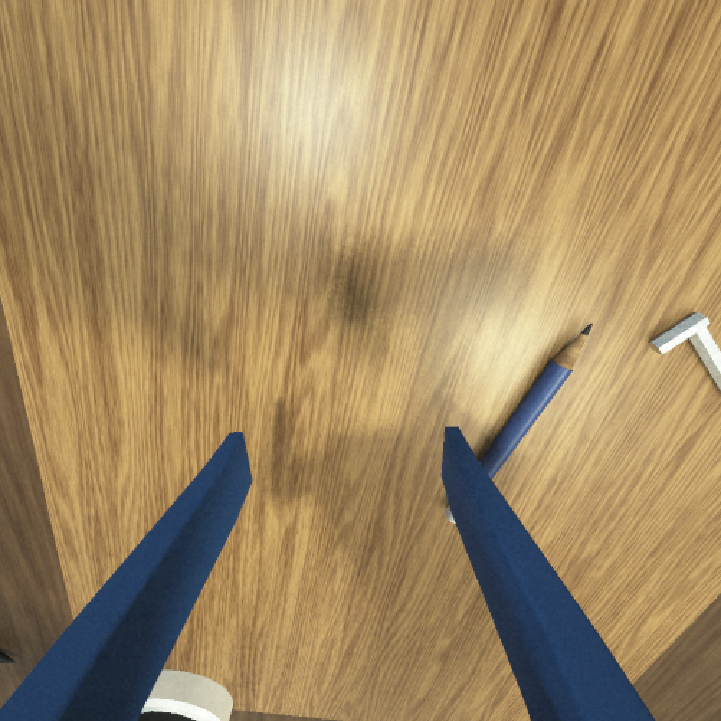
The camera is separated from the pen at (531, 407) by seven inches.
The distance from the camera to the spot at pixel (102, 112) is five inches.
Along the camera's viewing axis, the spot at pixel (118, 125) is five inches out.
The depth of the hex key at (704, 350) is six inches.
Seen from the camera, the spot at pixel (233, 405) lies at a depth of seven inches.
